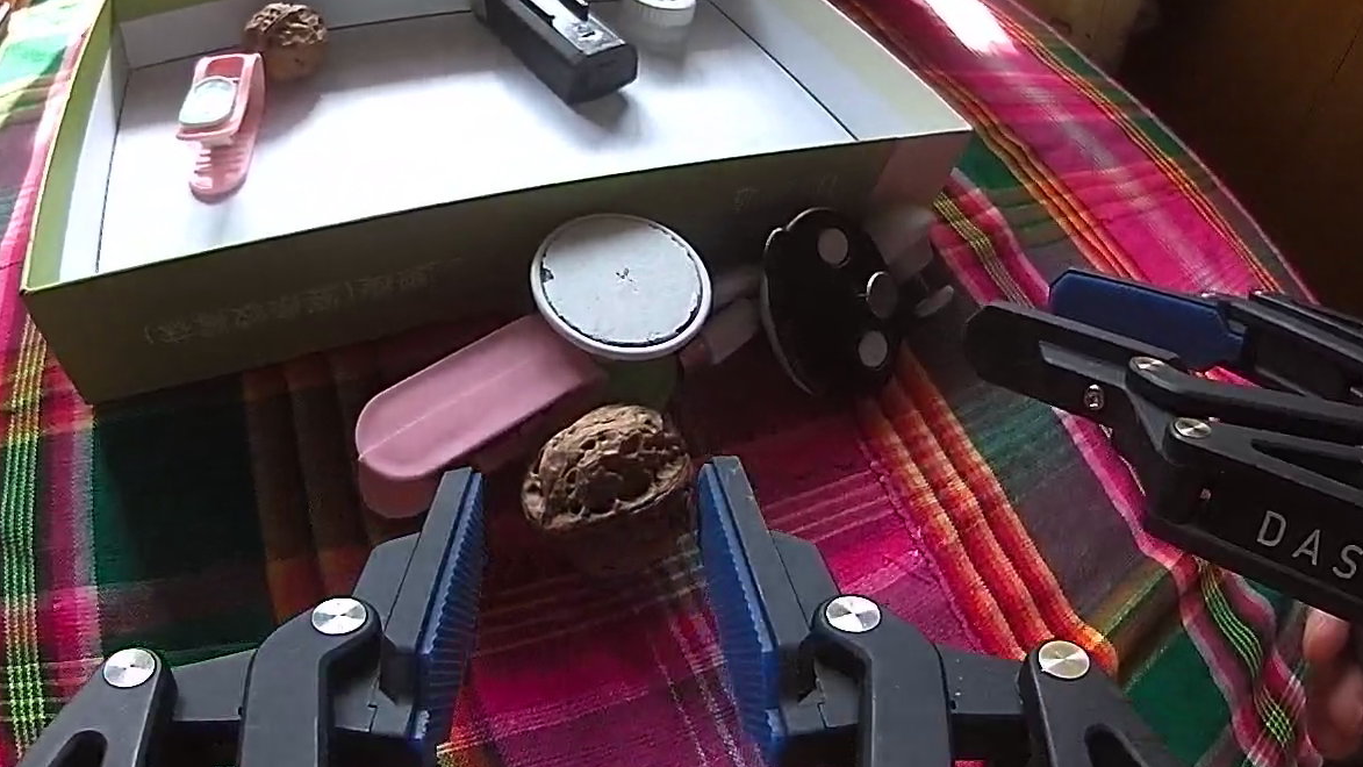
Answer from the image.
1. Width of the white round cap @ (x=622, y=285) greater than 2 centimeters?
Yes
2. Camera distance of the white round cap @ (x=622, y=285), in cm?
About 13.1 centimeters
